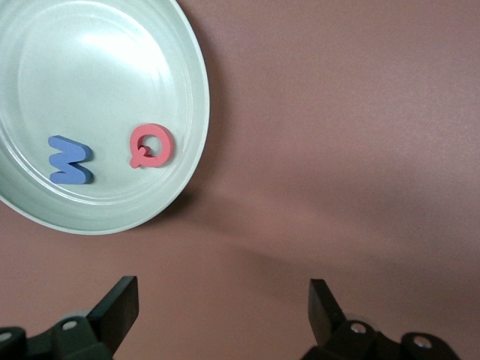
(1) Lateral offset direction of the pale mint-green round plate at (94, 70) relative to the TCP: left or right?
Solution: left
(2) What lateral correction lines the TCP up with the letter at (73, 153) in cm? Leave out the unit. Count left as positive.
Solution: 12.1
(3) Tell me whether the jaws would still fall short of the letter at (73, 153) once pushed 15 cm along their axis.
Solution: no
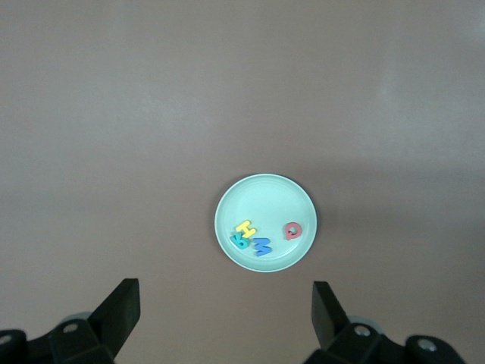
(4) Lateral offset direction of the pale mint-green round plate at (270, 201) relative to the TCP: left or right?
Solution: right
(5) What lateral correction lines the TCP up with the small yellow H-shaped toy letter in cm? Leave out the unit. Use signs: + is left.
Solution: -0.7
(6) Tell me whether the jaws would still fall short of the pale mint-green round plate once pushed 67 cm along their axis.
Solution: no
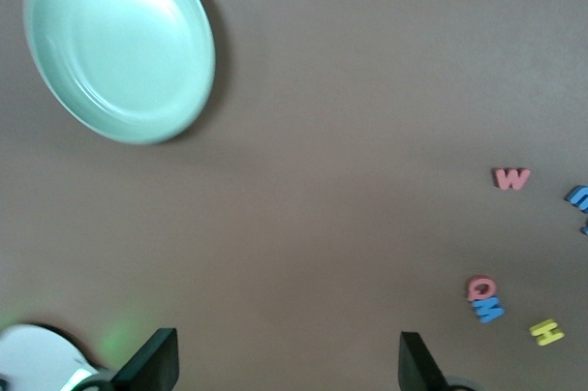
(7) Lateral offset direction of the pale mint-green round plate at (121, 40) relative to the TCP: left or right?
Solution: left
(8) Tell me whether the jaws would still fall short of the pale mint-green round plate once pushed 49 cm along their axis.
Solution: no
